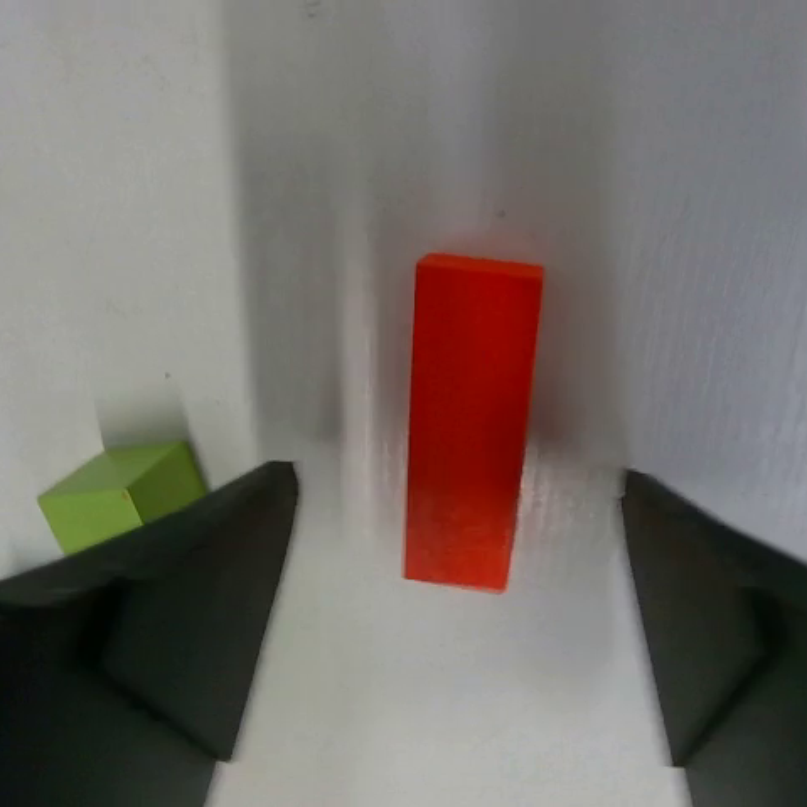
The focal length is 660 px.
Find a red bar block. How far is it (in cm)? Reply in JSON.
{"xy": [475, 304], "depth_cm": 12.9}
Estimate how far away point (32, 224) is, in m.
0.148
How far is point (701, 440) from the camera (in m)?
0.150
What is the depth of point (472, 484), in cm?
14.6
